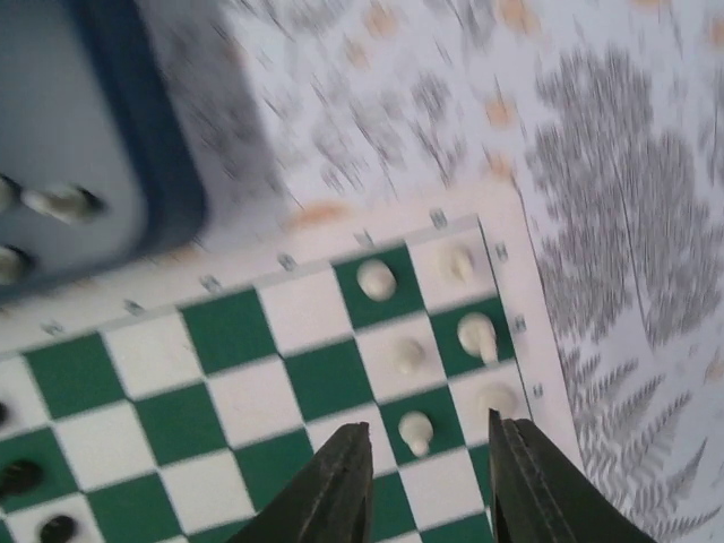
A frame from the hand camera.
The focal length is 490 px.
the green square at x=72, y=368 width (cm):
3.4
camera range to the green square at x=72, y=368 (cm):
22.5
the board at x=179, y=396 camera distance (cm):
23.1
